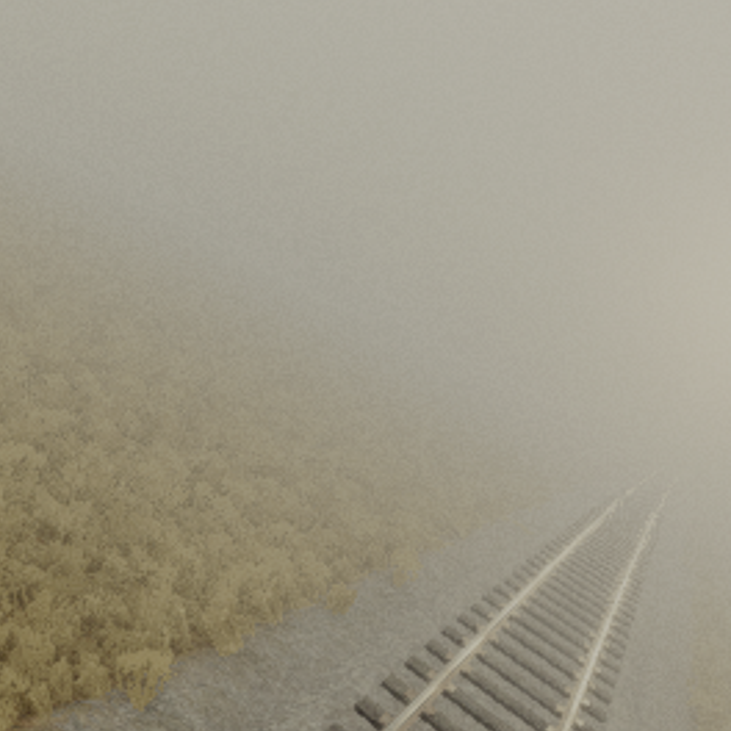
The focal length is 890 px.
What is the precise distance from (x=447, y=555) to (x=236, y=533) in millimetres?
6554

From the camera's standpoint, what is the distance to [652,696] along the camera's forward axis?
61.2ft

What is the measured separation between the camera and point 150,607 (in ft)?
33.2

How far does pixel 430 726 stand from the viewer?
448 inches

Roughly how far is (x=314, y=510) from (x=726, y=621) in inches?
739

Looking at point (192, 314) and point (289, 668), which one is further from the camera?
point (192, 314)

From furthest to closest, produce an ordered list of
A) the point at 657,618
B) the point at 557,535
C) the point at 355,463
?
the point at 557,535
the point at 657,618
the point at 355,463

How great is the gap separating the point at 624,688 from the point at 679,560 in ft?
76.8

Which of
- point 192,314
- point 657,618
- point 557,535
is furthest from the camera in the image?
point 192,314

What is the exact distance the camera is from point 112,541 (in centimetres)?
1194

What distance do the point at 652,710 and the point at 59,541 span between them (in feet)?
38.7

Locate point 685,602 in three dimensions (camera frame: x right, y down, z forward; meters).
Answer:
(9.36, 7.14, 30.84)

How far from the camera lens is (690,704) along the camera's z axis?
19.9 metres

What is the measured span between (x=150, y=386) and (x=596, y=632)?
10969mm

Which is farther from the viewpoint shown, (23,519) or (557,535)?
(557,535)

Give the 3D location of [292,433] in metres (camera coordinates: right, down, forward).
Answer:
(-2.04, 1.70, 23.06)

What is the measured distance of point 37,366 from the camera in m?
17.1

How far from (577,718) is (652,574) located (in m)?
18.0

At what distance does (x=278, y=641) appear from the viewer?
38.0 ft

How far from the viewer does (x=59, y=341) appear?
19629 mm

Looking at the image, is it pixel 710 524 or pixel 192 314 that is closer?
pixel 192 314

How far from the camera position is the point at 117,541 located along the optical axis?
38.9ft
